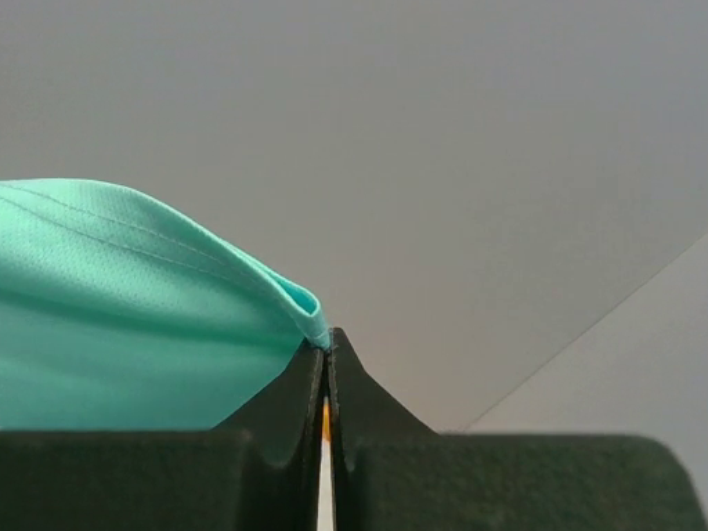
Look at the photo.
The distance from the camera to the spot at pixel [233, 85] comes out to 509 mm.
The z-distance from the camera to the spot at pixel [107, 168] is 591 mm.
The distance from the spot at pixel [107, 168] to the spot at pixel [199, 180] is 112 mm.
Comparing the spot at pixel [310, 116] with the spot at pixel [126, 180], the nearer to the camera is the spot at pixel [310, 116].
